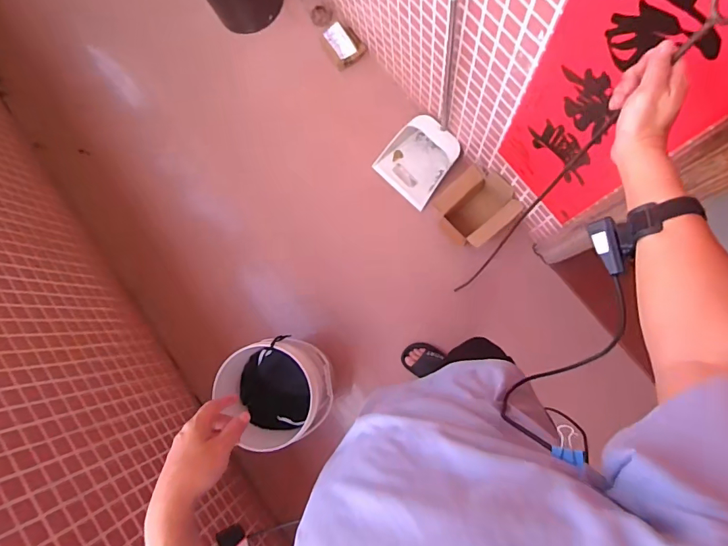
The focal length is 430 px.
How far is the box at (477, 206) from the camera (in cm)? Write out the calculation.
Edge pixels: (447, 235), (506, 181)
Actual size ~ 27.4 cm
Size in the image = sqrt((506 - 447)**2 + (235 - 181)**2) = 80 px
Depth = focal length * actual size / size in the image = 430 * 27.4 / 80 = 147.3 cm
